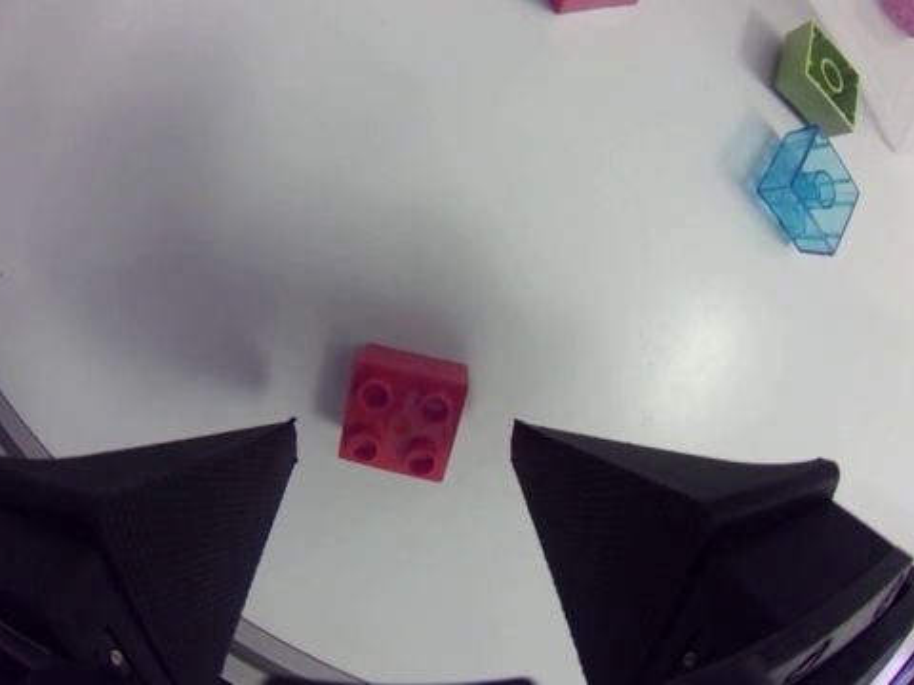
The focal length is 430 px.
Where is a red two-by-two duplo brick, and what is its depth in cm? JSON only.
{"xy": [408, 391], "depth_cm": 11.4}
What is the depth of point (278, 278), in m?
0.13
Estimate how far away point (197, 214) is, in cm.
13.2
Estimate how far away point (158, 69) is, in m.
0.12
